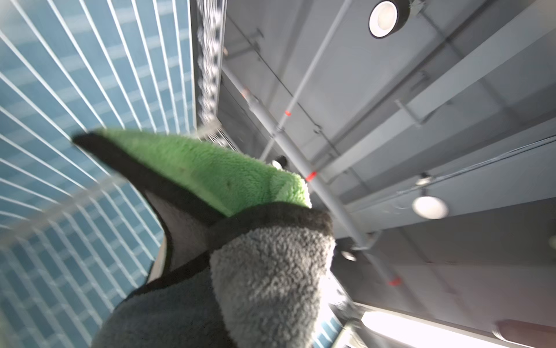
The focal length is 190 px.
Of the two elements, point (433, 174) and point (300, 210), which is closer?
point (300, 210)

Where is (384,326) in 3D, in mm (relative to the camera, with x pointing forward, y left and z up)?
(665, -388, -451)

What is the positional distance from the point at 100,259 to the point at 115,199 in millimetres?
191

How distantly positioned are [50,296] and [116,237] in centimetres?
20.9

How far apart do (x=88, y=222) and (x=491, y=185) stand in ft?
7.587

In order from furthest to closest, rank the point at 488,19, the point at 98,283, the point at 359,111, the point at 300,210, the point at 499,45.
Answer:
the point at 359,111 → the point at 488,19 → the point at 499,45 → the point at 98,283 → the point at 300,210

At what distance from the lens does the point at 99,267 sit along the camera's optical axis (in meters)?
0.635

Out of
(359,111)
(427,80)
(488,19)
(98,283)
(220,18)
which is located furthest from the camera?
(359,111)

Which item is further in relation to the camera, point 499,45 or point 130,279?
point 499,45

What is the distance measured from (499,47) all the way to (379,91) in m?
0.977

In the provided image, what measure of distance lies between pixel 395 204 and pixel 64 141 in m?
2.396

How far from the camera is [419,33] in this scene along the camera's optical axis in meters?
1.639

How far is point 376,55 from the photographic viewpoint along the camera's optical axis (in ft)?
6.290

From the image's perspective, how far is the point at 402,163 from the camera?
2.220m

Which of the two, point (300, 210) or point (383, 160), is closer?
point (300, 210)

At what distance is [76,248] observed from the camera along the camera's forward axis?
24.71 inches

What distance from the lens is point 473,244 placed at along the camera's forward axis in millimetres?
2067

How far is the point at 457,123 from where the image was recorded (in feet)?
5.708

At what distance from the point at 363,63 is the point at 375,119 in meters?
0.573

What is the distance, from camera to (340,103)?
239.0 cm

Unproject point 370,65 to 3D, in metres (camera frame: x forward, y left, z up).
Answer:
(1.988, -1.012, 1.144)

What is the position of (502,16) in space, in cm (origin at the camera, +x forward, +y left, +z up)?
(132.7, -156.8, 107.6)

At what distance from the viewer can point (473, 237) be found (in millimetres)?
2036
